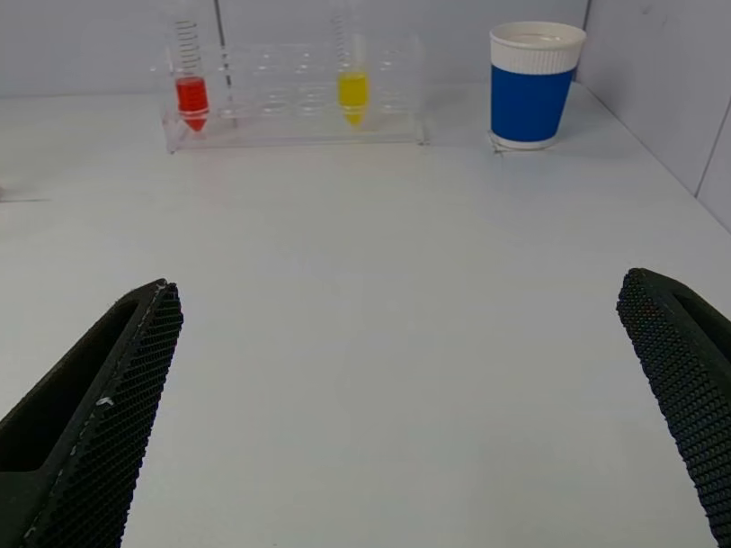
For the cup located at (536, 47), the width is 6.2 cm.
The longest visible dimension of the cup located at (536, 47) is 11.1 cm.
